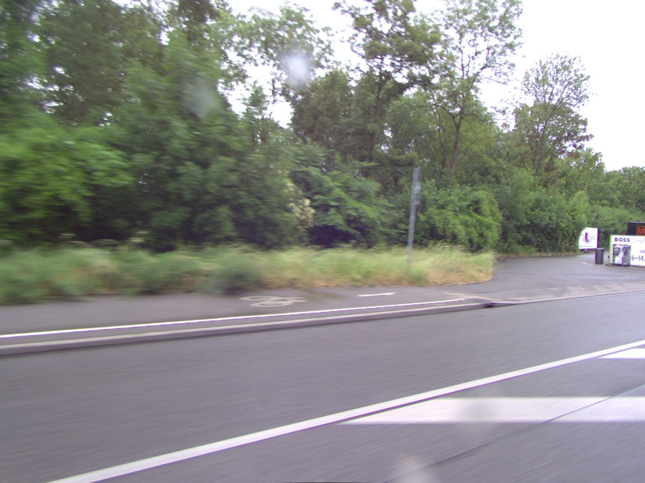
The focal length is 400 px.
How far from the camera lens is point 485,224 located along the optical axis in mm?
24990

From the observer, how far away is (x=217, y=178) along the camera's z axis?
1207 cm

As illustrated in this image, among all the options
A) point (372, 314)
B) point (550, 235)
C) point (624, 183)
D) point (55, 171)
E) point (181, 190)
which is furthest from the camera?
point (624, 183)

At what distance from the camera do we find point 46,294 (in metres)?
7.31

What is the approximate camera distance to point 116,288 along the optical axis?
8.14 m

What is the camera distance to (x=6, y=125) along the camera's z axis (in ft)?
38.5

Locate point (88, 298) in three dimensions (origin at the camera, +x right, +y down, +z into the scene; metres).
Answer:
(-4.31, 1.02, 7.35)

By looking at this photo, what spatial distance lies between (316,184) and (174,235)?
7488 millimetres

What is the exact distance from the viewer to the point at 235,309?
883cm

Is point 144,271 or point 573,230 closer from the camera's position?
point 144,271

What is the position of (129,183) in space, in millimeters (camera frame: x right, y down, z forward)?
(-5462, -1585, 11323)

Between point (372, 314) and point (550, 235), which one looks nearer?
point (372, 314)

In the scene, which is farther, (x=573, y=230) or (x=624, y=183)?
(x=624, y=183)

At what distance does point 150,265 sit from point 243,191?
4737 millimetres

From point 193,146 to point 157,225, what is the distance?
262 centimetres

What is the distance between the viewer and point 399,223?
76.3ft

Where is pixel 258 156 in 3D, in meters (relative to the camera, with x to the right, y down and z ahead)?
(-1.99, -2.52, 12.32)

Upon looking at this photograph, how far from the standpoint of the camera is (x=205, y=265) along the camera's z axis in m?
9.06

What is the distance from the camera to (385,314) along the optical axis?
7.91 m

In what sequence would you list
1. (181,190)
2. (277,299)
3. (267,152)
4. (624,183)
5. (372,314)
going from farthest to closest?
(624,183)
(267,152)
(181,190)
(277,299)
(372,314)

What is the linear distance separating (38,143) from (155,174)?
2.92 meters

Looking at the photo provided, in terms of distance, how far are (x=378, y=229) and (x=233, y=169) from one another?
11634 millimetres

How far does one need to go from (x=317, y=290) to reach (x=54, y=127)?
8.72 metres
